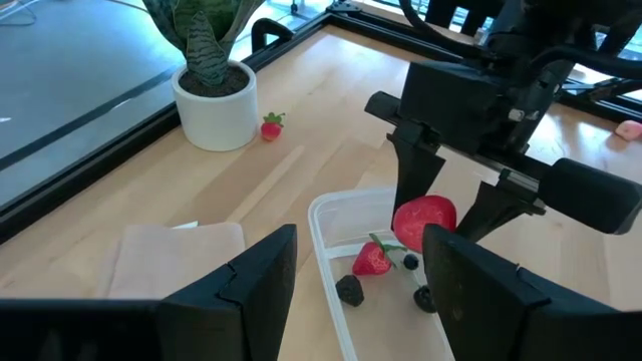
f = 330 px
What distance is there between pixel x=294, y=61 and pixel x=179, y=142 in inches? ~10.9 inches
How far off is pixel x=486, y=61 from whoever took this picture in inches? About 8.4 inches from the camera.
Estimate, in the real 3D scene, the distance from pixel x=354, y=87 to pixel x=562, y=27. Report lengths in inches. About 15.1 inches, straight-line.
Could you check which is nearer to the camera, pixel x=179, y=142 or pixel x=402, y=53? Pretty sure it's pixel x=179, y=142.
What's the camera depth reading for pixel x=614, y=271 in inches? It's roughly 13.9 inches from the lens.
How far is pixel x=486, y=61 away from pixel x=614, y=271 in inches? Close to 12.2 inches.
